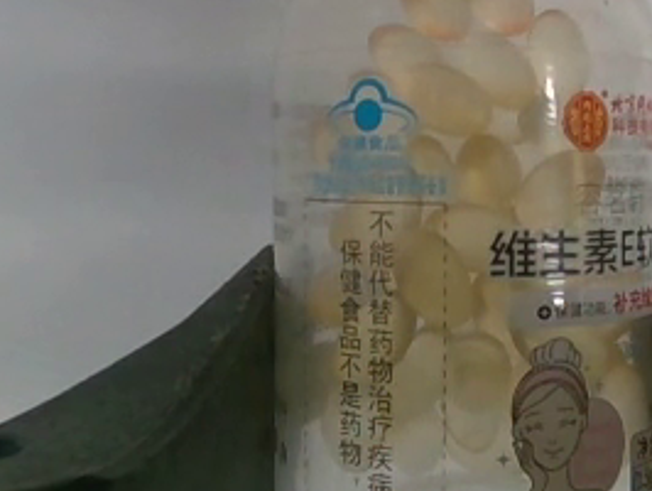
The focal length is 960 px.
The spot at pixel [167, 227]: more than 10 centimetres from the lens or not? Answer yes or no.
yes
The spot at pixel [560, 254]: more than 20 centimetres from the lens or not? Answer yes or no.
no
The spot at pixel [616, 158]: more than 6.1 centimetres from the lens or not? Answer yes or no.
yes
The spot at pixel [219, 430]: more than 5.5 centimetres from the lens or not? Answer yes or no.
yes
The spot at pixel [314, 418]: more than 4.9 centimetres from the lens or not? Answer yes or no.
yes
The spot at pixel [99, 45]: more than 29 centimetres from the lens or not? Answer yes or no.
no
